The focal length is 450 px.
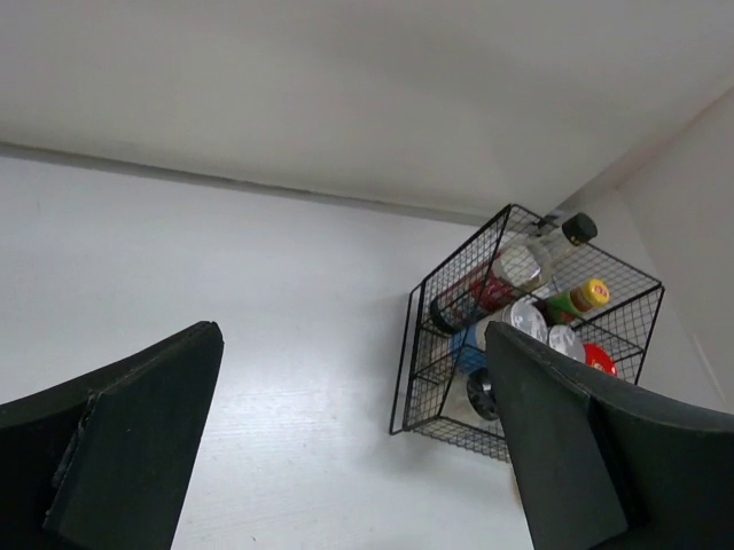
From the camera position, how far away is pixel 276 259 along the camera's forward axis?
0.617 m

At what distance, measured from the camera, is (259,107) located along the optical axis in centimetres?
55.1

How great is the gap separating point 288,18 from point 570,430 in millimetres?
493

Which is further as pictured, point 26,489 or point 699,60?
point 699,60

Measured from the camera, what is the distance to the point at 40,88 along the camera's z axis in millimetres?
478

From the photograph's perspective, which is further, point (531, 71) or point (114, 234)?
point (531, 71)

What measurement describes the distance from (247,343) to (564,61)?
1.760 feet

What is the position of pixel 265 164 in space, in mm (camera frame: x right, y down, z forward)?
(-151, -169, 645)

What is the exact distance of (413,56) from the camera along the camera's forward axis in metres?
0.525

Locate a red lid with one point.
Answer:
(599, 359)

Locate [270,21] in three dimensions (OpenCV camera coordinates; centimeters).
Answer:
(-10.3, -26.8, 45.7)

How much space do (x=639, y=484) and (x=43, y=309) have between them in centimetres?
55.2

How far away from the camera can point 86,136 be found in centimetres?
54.5

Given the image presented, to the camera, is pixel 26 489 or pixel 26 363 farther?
pixel 26 363

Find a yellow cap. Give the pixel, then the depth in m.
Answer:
[598,292], 0.524 m

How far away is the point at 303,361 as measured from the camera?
0.565 metres

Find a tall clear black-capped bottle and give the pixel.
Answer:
(539, 258)

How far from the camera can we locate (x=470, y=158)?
2.351 feet

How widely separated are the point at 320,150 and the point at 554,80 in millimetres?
332

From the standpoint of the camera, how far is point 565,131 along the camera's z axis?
27.42 inches

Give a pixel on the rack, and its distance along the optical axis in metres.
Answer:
(404,367), 0.627 metres
